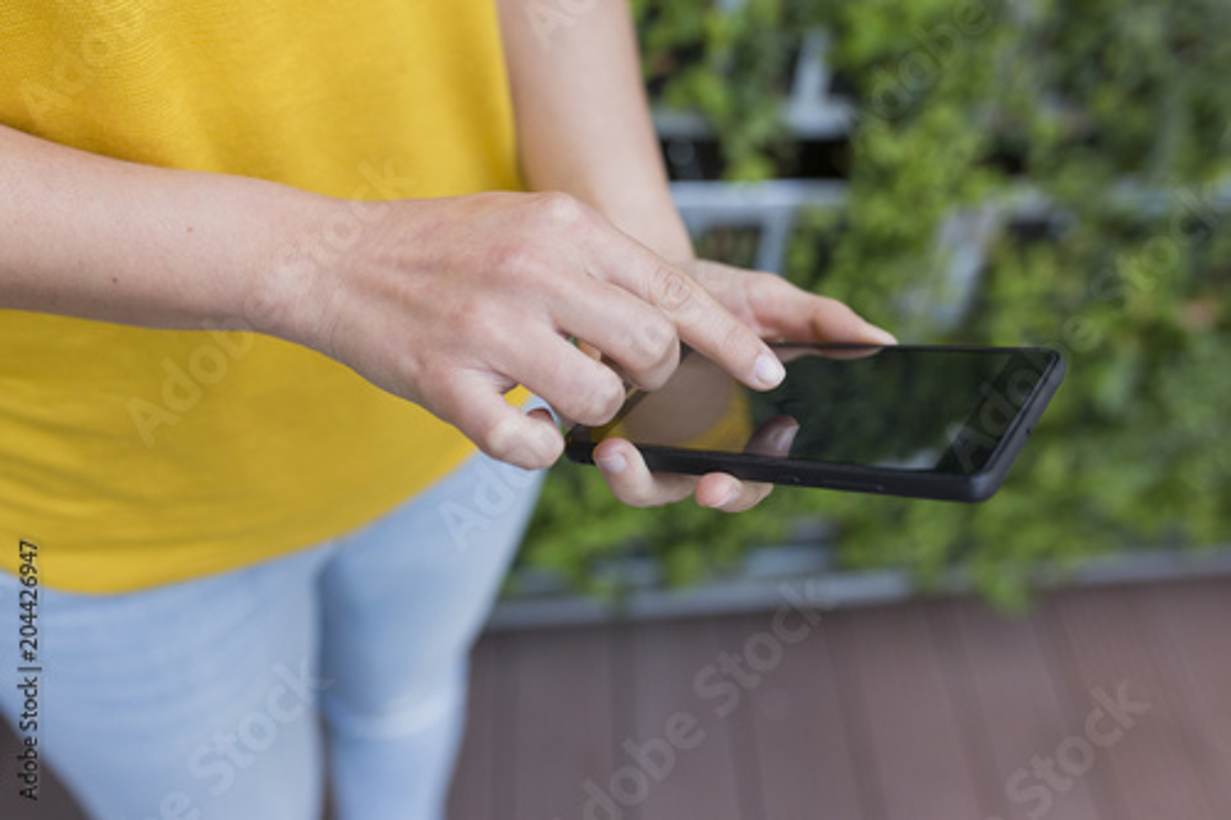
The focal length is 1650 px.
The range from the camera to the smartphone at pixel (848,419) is 50 centimeters.
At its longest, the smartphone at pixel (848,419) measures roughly 15 centimeters.
